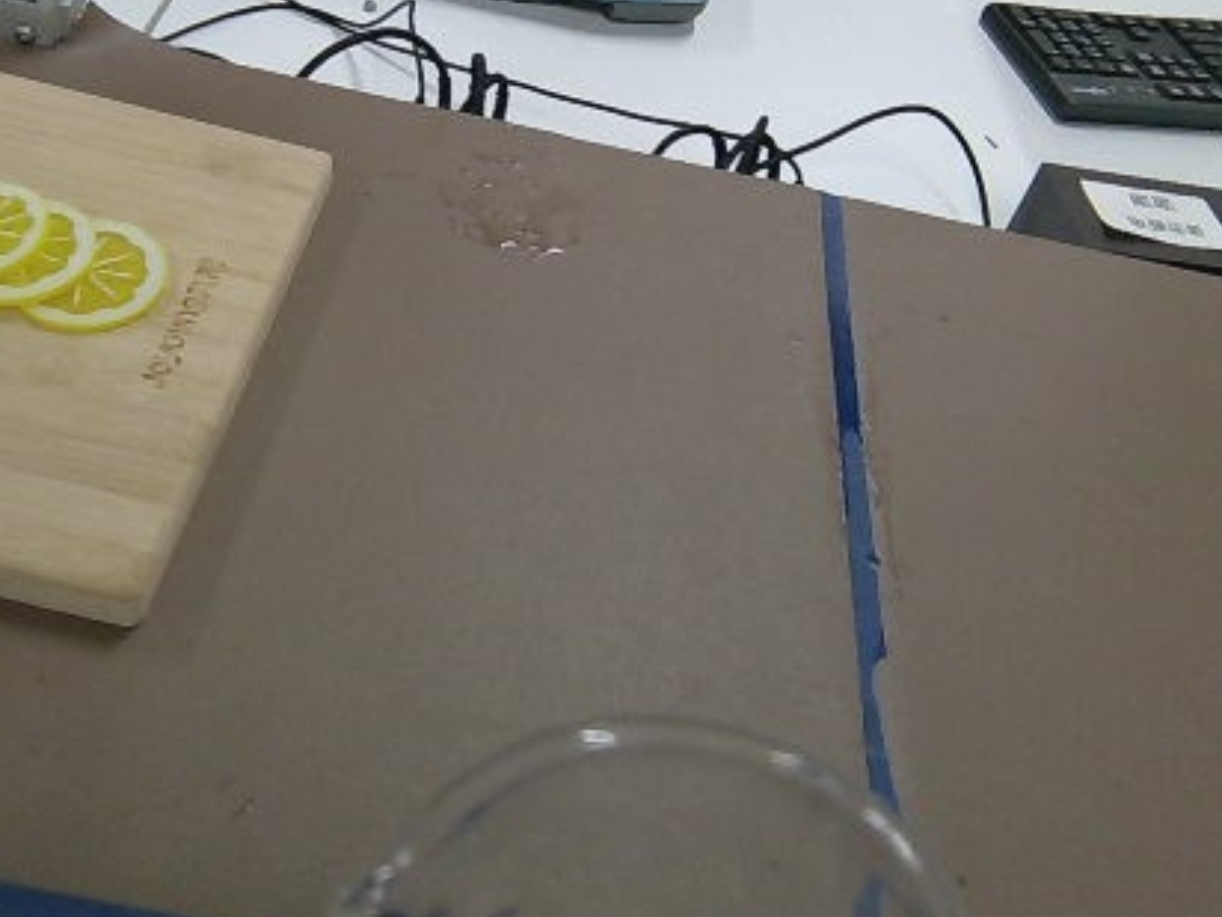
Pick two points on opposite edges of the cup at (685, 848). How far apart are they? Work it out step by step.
Actual size ≈ 15.3 cm
Edge pixels: (395, 848), (915, 848)
Apparent size = 915 − 395 = 520 px
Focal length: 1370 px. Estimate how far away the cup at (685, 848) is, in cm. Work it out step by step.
Distance from the camera = focal length × actual size ÷ apparent size = 1370 × 15.3 ÷ 520 = 40.3 cm
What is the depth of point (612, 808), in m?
0.377
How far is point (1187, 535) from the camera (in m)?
0.540
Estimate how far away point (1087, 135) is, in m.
0.971
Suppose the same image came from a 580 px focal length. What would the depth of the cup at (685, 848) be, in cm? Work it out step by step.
Distance from the camera = focal length × actual size ÷ apparent size = 580 × 15.3 ÷ 520 = 17.1 cm
